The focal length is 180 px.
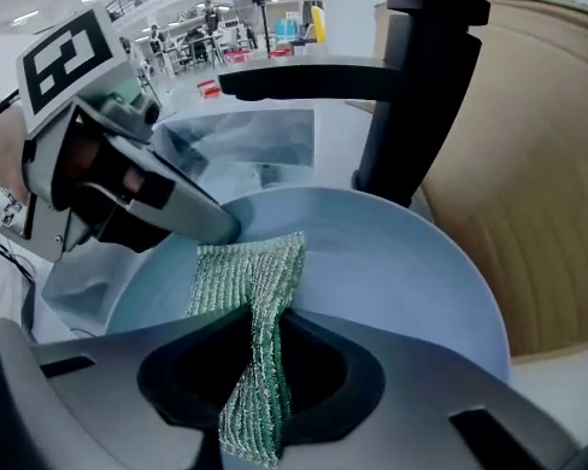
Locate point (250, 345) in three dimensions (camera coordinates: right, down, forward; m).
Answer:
(-0.023, 0.063, 0.095)

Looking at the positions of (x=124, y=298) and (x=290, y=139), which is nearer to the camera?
(x=124, y=298)

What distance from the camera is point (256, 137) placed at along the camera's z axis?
338 mm

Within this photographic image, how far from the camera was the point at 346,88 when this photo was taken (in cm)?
8.2

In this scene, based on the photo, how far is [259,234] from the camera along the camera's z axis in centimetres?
14.2

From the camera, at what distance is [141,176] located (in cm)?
7.7

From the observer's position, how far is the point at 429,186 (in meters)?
0.183

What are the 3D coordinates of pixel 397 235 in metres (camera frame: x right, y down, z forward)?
(0.074, 0.001, 0.124)

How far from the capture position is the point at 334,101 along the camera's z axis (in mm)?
303

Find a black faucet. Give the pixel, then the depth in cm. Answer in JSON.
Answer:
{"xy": [410, 77], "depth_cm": 7.3}

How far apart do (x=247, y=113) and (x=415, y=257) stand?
346 millimetres

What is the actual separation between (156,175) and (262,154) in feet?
1.078

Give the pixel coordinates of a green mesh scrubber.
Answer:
(250, 270)

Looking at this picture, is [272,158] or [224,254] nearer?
[224,254]

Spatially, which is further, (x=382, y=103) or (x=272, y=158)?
(x=272, y=158)

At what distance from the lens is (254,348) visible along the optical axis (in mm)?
95

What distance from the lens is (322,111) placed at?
276 millimetres

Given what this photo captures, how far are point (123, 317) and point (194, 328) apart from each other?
0.329ft

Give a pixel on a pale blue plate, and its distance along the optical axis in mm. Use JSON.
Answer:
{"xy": [407, 270], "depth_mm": 124}

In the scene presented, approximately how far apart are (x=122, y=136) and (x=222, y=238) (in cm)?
9.6
